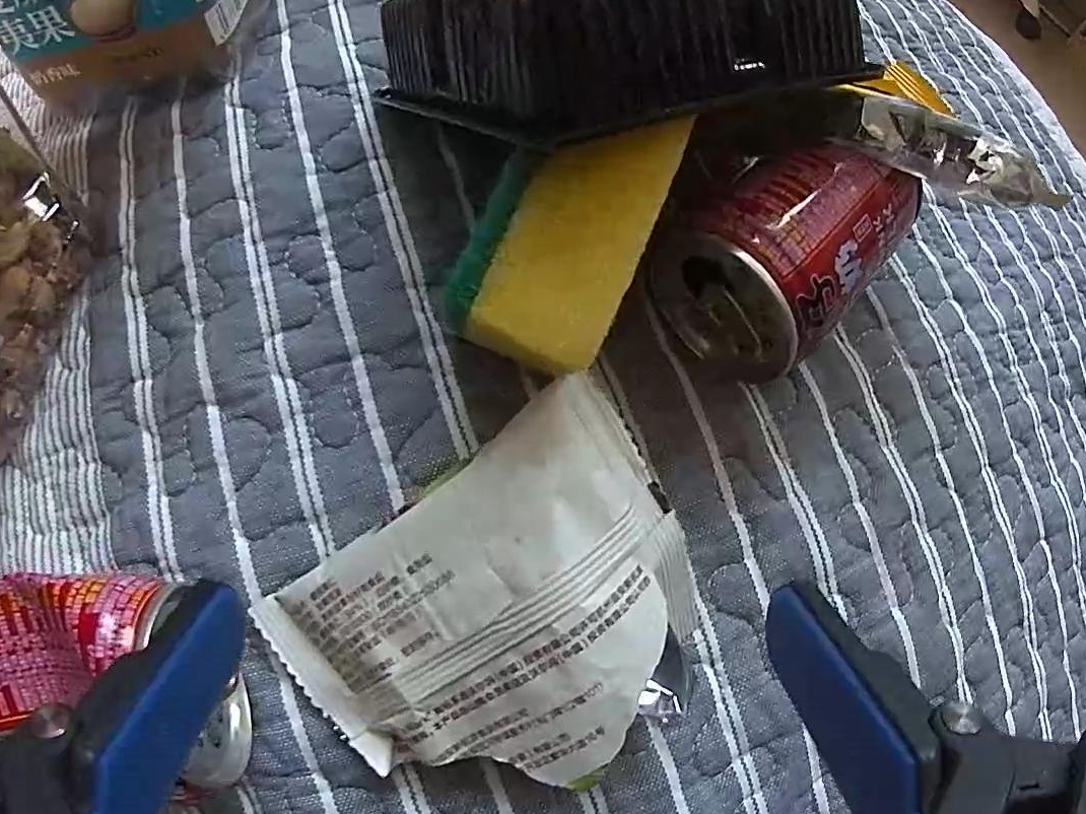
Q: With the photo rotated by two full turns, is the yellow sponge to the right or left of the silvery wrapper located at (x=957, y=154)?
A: left
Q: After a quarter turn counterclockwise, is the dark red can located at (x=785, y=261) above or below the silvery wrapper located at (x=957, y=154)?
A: below
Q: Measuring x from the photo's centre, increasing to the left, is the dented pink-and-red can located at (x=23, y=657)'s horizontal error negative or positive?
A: positive
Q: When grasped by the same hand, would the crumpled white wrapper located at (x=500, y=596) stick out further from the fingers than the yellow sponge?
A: yes
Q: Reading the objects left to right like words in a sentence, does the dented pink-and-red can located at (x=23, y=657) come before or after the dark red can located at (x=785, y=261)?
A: before
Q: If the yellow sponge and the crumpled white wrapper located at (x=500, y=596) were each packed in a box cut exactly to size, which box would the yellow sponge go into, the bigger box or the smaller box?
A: the smaller box
